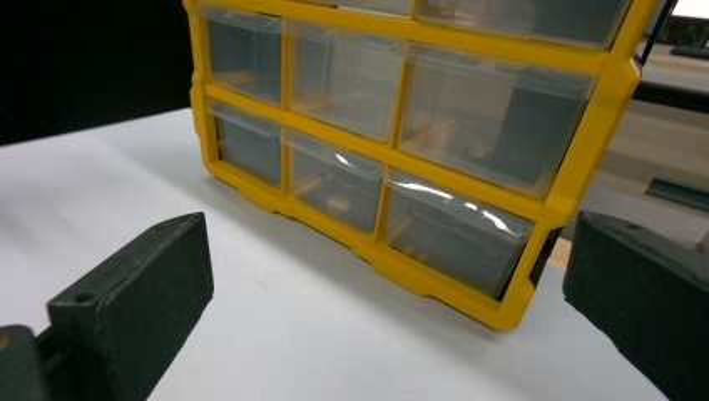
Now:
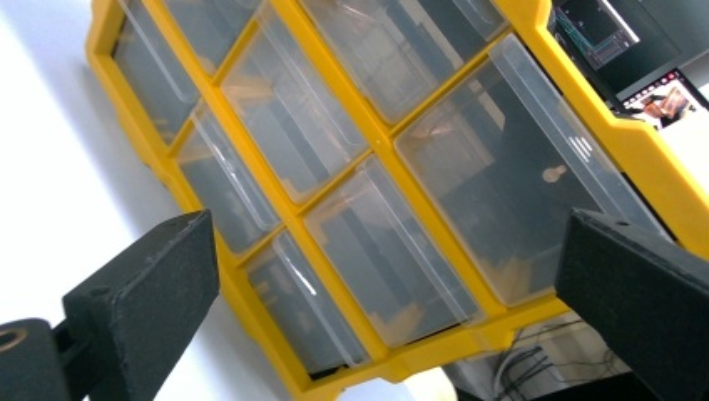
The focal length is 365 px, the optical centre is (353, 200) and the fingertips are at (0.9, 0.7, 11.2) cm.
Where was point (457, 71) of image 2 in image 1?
out of view
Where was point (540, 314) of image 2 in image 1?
[634, 23]
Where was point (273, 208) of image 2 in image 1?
[372, 157]
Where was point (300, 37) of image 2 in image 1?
[320, 18]
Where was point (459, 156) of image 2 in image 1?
out of view
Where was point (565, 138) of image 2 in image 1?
out of view
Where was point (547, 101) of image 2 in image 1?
out of view
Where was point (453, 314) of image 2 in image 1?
[565, 99]
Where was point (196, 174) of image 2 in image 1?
[310, 193]
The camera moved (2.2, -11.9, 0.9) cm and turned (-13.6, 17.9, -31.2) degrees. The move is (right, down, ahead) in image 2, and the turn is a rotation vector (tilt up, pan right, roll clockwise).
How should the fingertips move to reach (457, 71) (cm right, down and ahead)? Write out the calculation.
In image 1: out of view, so can't triangulate
Depth by eye ≈ 18.6 cm
Right of the camera = (x - centre x) · depth / focal length = (457 - 353) · 18.6 / 365 = 5.3 cm
Down from the camera = (y - centre y) · depth / focal length = (71 - 200) · 18.6 / 365 = -6.6 cm
From the fingertips = (right, down, depth) - fingertips = (5.3, -6.6, 18.6) - (0.9, 0.7, 11.2) = (4.4, -7.3, 7.4) cm
Between the fingers? no
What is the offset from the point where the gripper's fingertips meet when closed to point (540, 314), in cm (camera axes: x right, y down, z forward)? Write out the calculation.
In image 1: (634, 23)
Lens distortion: small
With the camera's turn undone = (634, 23) rotated by (13.6, -17.9, 31.2) degrees = (566, 89)
Parallax in y = 89 - 314 = -225 px
Pixels from centre = 89 - 200 = -111 px
Depth = (focal length · move down - pixels from centre · move ahead) / parallax = (365 · (-11.9) - (-111) · 0.9) / (-225) = (-4343.5 - (-99.9)) / (-225) = -4243.6 / (-225) = 18.9 cm
Right of the camera ≈ 9.9 cm
Down from the camera ≈ 6.0 cm
From the fingertips = (right, down, depth) - fingertips = (9.9, 6.0, 18.9) - (0.9, 0.7, 11.2) = (9.0, 5.3, 7.7) cm
Between the fingers? no
